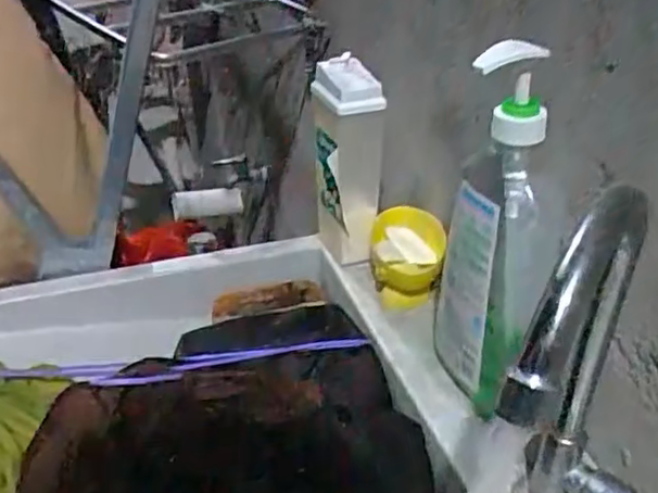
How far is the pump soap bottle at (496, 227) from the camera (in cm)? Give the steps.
Endpoints: (533, 43), (475, 411)
Physical span ≈ 25.8 cm
Span in the image = √((533 - 475)² + (411 - 43)²) = 373 px
Focal length ≈ 700 px
Depth = focal length · physical span / span in the image = 700 · 25.8 / 373 = 48.4 cm
